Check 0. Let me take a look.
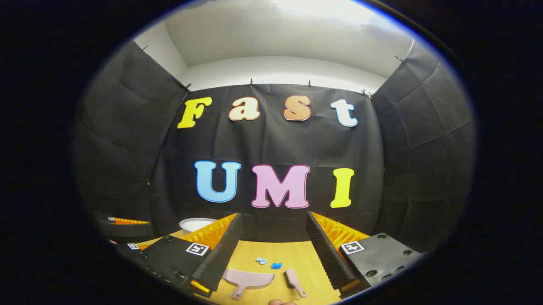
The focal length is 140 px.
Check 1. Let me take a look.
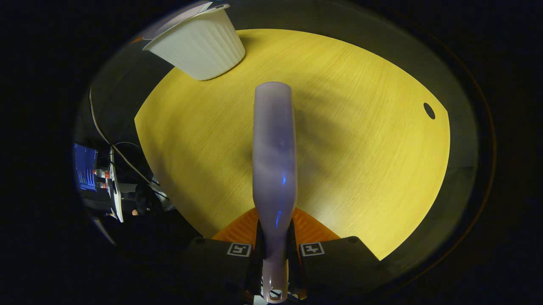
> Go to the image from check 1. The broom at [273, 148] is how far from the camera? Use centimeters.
The photo places the broom at [273, 148] at a depth of 9.6 cm.
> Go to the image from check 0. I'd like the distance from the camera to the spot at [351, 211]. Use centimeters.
The estimated depth of the spot at [351, 211] from the camera is 70.6 cm.
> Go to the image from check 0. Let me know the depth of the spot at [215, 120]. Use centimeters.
The spot at [215, 120] appears at a camera distance of 84.3 cm.
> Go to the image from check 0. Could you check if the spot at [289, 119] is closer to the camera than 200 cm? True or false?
true
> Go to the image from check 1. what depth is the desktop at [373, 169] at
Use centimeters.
In camera coordinates, the desktop at [373, 169] has a depth of 12.9 cm.
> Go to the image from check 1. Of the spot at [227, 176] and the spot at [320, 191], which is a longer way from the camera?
Of the spot at [227, 176] and the spot at [320, 191], the more distant from the viewpoint is the spot at [227, 176].
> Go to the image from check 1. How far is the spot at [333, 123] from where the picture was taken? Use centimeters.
The depth of the spot at [333, 123] is 14.7 cm.
